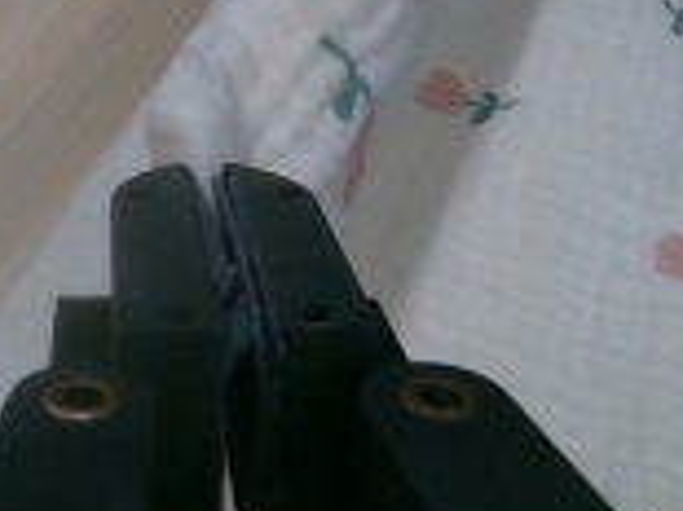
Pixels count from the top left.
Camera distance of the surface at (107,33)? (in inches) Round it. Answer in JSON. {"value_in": 10}
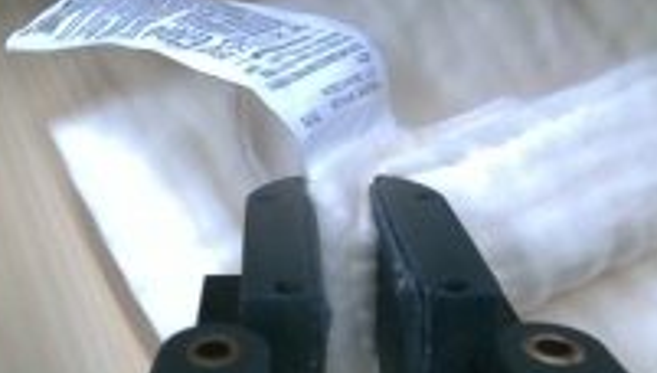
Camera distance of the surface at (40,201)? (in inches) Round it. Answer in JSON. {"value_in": 7}
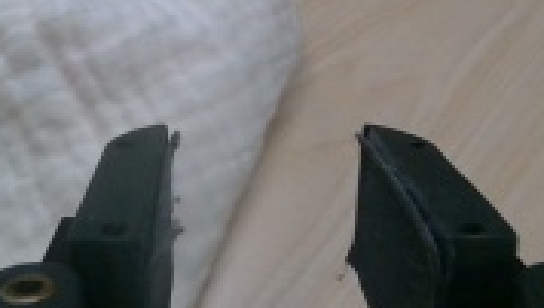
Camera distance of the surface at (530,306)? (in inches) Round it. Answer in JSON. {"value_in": 3}
